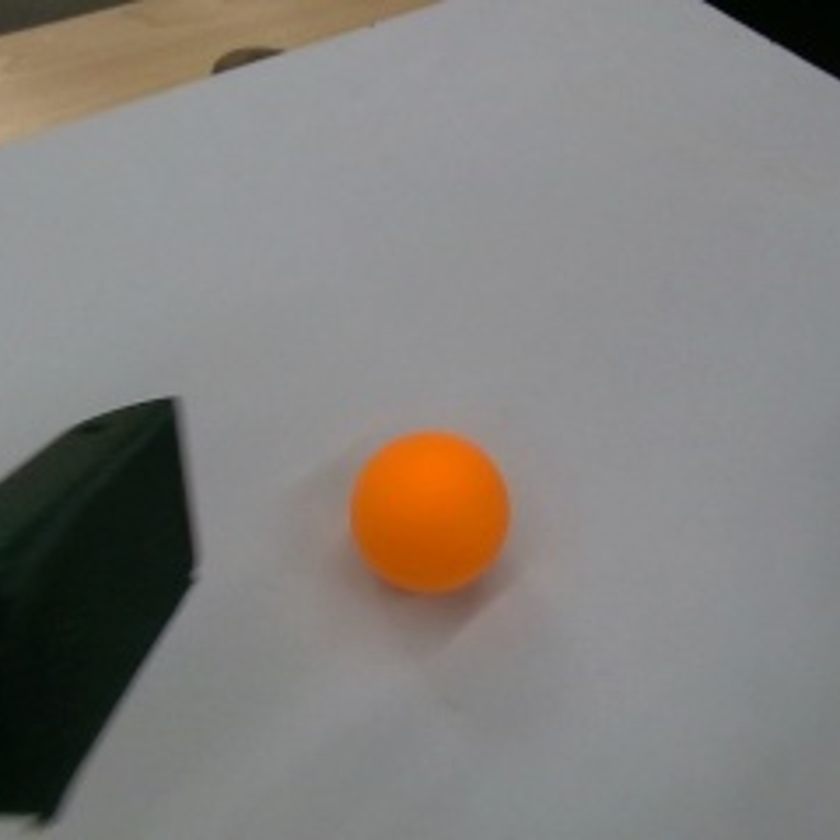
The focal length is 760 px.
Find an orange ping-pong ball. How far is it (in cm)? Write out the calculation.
Position in the image: (432, 505)
Endpoints: (430, 432), (430, 593)
Size in pixels = 593 - 432 = 161 px
True size: about 3.9 cm
Depth = focal length * true size / size in pixels = 760 * 3.9 / 161 = 18.4 cm
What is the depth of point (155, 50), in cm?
36.1
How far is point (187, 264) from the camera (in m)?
0.254
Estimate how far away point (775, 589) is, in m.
0.220
